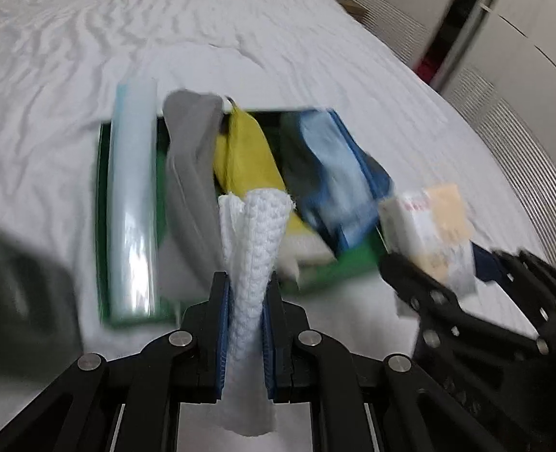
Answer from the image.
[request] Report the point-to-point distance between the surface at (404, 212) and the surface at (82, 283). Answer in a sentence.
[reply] The actual distance between the surface at (404, 212) and the surface at (82, 283) is close to 22.1cm.
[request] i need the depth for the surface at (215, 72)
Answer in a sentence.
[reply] The estimated depth of the surface at (215, 72) from the camera is 34.9cm.
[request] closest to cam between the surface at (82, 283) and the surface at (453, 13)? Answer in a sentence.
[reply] Between the surface at (82, 283) and the surface at (453, 13), the lens is nearest to the surface at (82, 283).
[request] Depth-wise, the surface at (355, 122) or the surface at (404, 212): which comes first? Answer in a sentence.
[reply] Of the two, the surface at (355, 122) and the surface at (404, 212), the one nearest the camera is the surface at (404, 212).
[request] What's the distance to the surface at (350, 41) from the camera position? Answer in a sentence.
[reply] From where the picture was taken, the surface at (350, 41) is about 55.7cm away.
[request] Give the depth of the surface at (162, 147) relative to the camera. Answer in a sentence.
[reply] From the viewpoint of this photo, the surface at (162, 147) is 25.9cm away.
